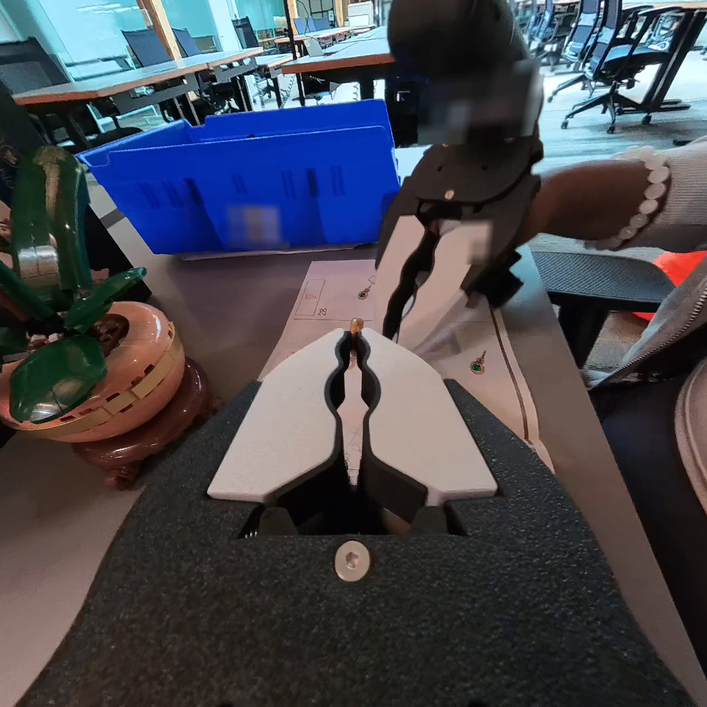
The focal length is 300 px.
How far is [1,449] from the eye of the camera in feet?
0.657

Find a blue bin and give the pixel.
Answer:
[245,195]

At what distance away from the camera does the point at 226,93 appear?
3.143 metres

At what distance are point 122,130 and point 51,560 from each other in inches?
123.35

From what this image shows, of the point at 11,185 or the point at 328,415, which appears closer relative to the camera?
the point at 328,415

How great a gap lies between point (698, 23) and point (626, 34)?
0.454 metres

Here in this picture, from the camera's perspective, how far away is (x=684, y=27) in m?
2.329

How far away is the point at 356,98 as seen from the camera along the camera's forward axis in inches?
86.15

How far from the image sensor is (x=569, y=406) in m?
0.181

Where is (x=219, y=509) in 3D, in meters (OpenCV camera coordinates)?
(-0.027, 0.032, 0.062)

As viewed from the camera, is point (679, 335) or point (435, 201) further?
point (679, 335)

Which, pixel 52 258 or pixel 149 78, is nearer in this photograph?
pixel 52 258

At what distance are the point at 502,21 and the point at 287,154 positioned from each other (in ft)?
0.593

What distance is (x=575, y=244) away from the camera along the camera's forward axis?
1.394 meters

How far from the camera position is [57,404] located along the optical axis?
10.7cm

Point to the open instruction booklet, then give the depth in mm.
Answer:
[335, 295], 281 mm

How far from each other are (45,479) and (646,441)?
15.46 inches

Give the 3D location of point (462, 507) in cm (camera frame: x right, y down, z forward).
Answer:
(2.2, 3.1, 6.1)

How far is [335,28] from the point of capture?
470.7 cm

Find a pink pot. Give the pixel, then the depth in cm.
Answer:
(121, 382), 13.8 cm
